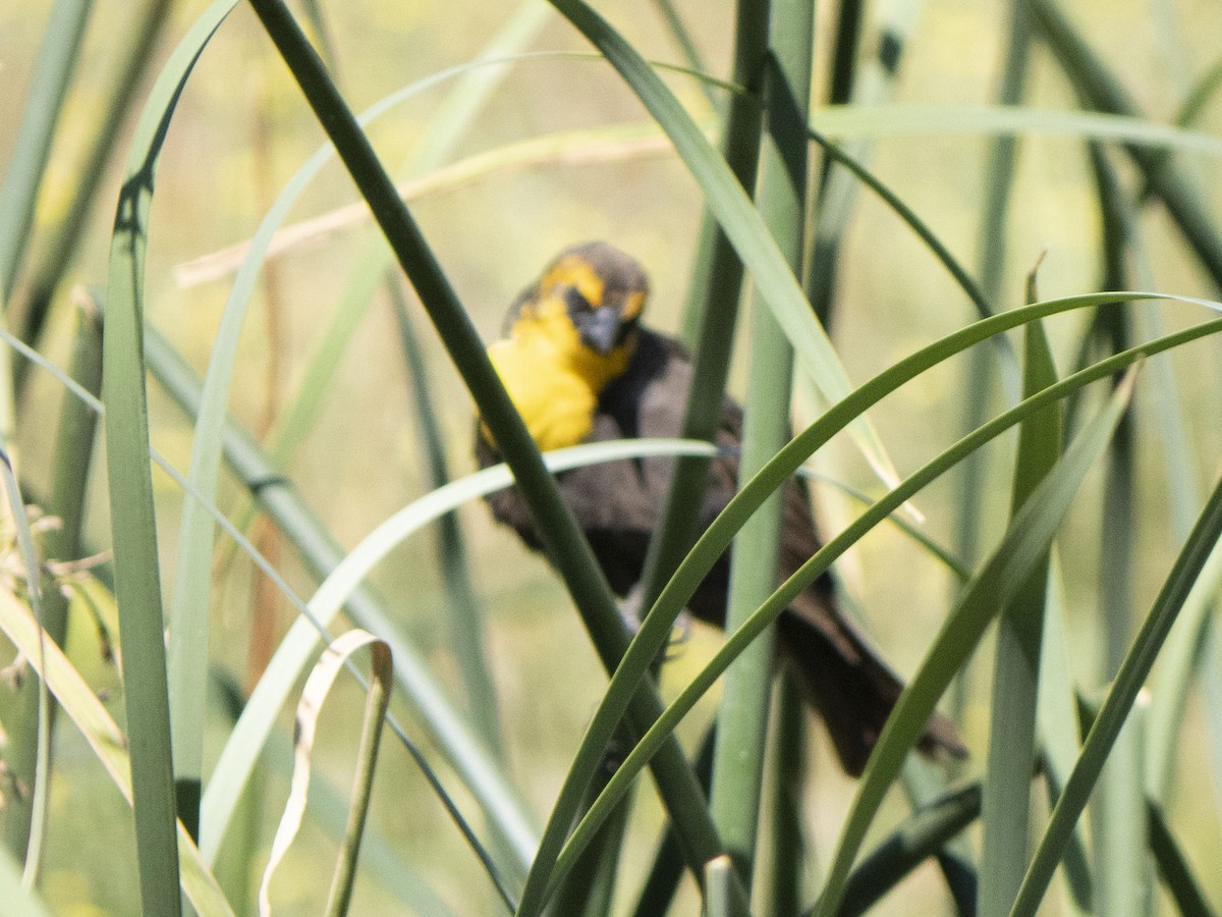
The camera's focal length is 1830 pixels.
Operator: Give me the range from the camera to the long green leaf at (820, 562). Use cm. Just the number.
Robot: 52.5
